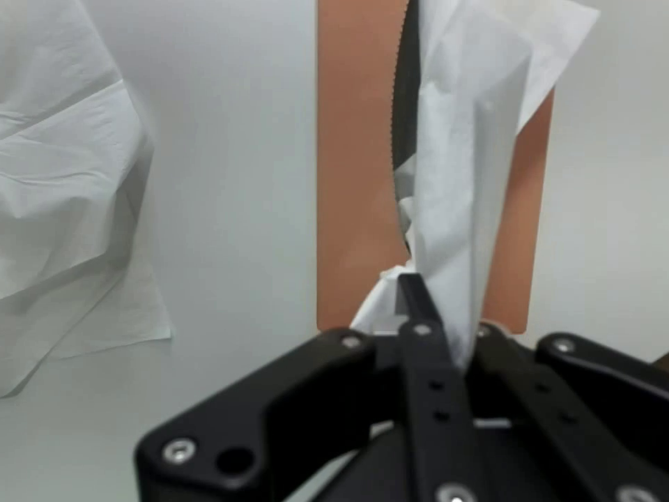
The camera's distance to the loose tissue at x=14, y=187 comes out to 36.0 centimetres.
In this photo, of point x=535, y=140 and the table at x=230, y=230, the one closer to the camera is point x=535, y=140.
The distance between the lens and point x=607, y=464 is 7.5 centimetres.
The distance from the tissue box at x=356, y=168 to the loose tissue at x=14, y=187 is 25.9 centimetres.
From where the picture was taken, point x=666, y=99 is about 37.1 centimetres away.
